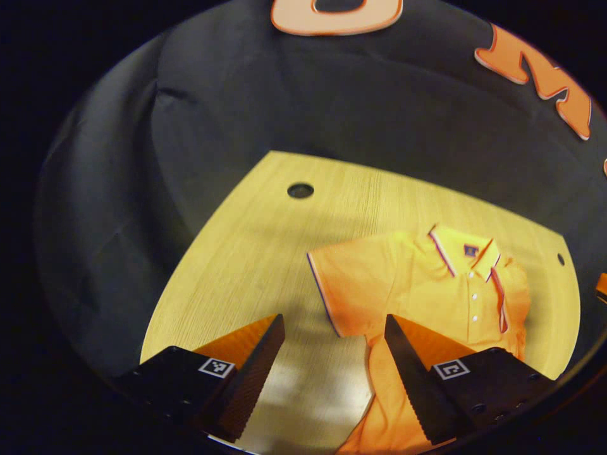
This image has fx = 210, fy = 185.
| camera-to-spot at pixel (404,132) distance | 33cm. |
| depth order the spot at pixel (214,350) vs the spot at pixel (382,244) - farther | The spot at pixel (382,244). |
| the spot at pixel (291,90) depth value | 32cm. |
| more distant of the spot at pixel (357,366) / the spot at pixel (372,191) | The spot at pixel (372,191). |
| measured distance the spot at pixel (382,244) to the spot at pixel (377,194) | 15cm. |
| distance between the spot at pixel (214,350) and the spot at pixel (404,132) | 46cm. |
| the spot at pixel (377,194) range from camera | 40cm. |
| point-to-point distance the spot at pixel (291,90)–the spot at pixel (372,191) | 30cm. |
